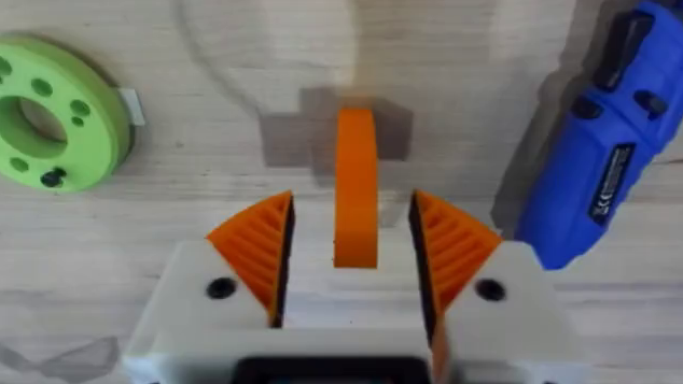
the spot at 100,230 camera distance: 0.28 m
the spot at 69,85 camera distance: 0.20 m
the spot at 85,110 camera distance: 0.21 m
the spot at 314,260 camera distance: 0.30 m
the spot at 420,91 camera distance: 0.22 m
